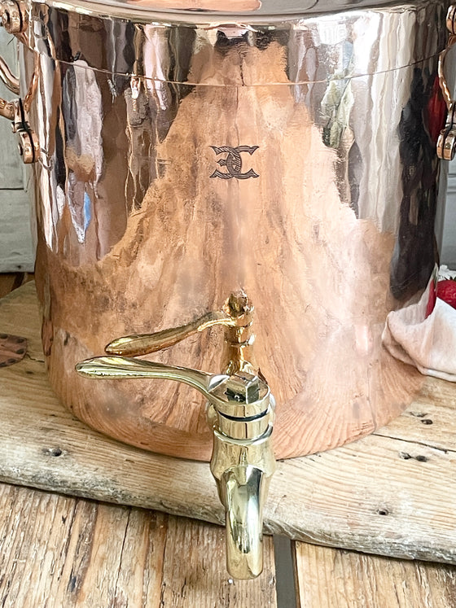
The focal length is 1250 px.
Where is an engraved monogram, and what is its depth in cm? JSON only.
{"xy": [234, 162], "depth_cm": 74.1}
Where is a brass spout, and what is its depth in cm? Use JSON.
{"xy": [243, 483], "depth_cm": 75.1}
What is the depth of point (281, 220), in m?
0.762
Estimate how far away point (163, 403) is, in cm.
82.7
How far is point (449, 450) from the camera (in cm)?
87.6
